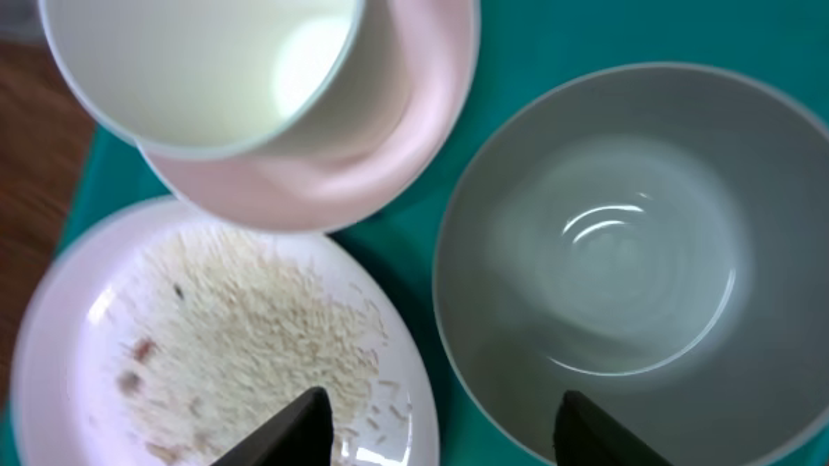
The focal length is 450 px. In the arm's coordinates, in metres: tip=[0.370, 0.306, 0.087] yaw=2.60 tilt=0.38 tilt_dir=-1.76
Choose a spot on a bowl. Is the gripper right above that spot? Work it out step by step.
Bowl: at (661, 266)
Spot straight below the gripper: (463, 346)
Gap right in the image ≈ 0.070 m
Gap up in the image ≈ 0.023 m
Image right, in the arm's axes = (cos(yaw), sin(yaw)) = (cos(2.60), sin(2.60)) = (-0.857, 0.516)
Image up, in the arm's axes = (-sin(yaw), cos(yaw)) = (-0.516, -0.857)
Move = gap right × image right + gap up × image up = 0.070 × (-0.857, 0.516) + 0.023 × (-0.516, -0.857) = (-0.072, 0.016) m
Goal = tip + move = (0.370, 0.306) + (-0.072, 0.016) = (0.298, 0.322) m
Distance to move = √((-0.072)² + 0.016²) = 0.074 m
Lined up (within 0.02 m)? 0.074 ≥ 0.02, so no
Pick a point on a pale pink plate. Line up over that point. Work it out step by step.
Pale pink plate: at (268, 194)
Spot straight below the gripper: (463, 346)
Gap right in the image ≈ -0.072 m
Gap up in the image ≈ 0.049 m
Image right, in the arm's axes = (cos(yaw), sin(yaw)) = (cos(2.60), sin(2.60)) = (-0.857, 0.516)
Image up, in the arm's axes = (-sin(yaw), cos(yaw)) = (-0.516, -0.857)
Move = gap right × image right + gap up × image up = -0.072 × (-0.857, 0.516) + 0.049 × (-0.516, -0.857) = (0.036, -0.079) m
Goal = tip + move = (0.370, 0.306) + (0.036, -0.079) = (0.406, 0.227) m
Distance to move = √(0.036² + (-0.079)²) = 0.087 m
Lined up to begin with (within 0.02 m)? 0.087 ≥ 0.02, so no
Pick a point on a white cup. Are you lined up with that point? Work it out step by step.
White cup: at (218, 78)
Spot straight below the gripper: (463, 346)
Gap right in the image ≈ -0.084 m
Gap up in the image ≈ 0.087 m
Image right, in the arm's axes = (cos(yaw), sin(yaw)) = (cos(2.60), sin(2.60)) = (-0.857, 0.516)
Image up, in the arm's axes = (-sin(yaw), cos(yaw)) = (-0.516, -0.857)
Move = gap right × image right + gap up × image up = -0.084 × (-0.857, 0.516) + 0.087 × (-0.516, -0.857) = (0.027, -0.118) m
Goal = tip + move = (0.370, 0.306) + (0.027, -0.118) = (0.397, 0.188) m
Distance to move = √(0.027² + (-0.118)²) = 0.121 m
Lined up (within 0.02 m)? 0.121 ≥ 0.02, so no
